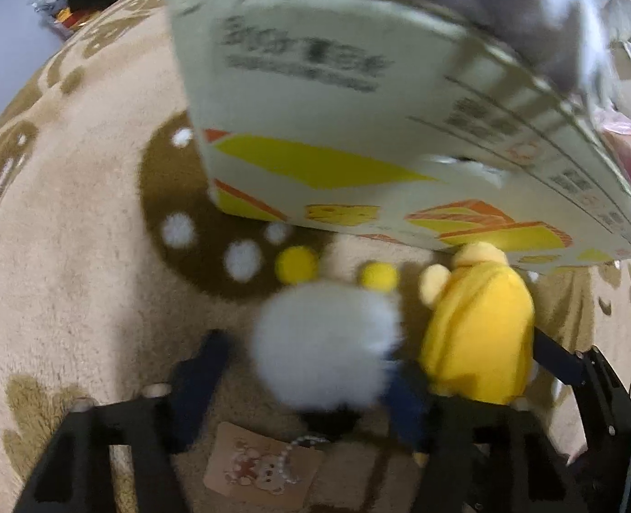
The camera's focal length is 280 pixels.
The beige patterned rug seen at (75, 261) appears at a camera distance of 10 centimeters.
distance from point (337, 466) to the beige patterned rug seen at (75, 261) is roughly 16 centimeters
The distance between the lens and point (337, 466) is 11 centimeters.
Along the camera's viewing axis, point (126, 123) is 12 centimeters out.
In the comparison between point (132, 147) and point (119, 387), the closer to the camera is point (119, 387).
